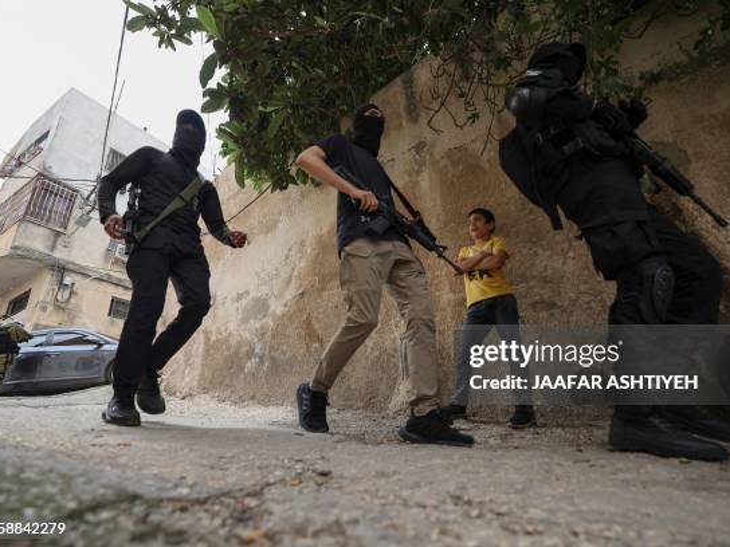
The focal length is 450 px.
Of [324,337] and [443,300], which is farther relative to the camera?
[324,337]

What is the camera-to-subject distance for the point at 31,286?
13.8 m

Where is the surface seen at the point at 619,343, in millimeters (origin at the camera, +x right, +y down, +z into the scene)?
(876, 243, 1512)

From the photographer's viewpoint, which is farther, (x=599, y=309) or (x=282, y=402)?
(x=282, y=402)

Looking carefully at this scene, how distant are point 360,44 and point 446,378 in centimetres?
225

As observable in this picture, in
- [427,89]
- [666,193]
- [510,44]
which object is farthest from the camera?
[427,89]

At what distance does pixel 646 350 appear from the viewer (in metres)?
1.47

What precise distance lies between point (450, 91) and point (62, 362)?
7315 millimetres

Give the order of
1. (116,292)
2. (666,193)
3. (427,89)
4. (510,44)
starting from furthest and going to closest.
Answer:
(116,292) > (427,89) > (510,44) > (666,193)

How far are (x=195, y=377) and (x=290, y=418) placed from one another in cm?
217

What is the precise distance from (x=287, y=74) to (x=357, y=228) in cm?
183

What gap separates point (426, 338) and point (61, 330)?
7984 mm

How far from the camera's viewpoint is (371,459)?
4.25ft

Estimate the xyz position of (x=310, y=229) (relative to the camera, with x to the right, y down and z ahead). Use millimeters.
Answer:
(-477, -386, 3987)

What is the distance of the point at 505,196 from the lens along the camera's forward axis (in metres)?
2.76

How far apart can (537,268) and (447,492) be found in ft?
6.13

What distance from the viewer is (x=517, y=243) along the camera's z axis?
264 centimetres

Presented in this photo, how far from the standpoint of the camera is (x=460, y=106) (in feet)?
10.3

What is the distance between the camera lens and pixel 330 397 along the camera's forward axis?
322 cm

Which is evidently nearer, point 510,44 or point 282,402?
point 510,44

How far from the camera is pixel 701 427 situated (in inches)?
63.9

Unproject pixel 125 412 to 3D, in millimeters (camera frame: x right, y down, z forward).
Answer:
(-1004, 584, 1917)

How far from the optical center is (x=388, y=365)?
2.95m
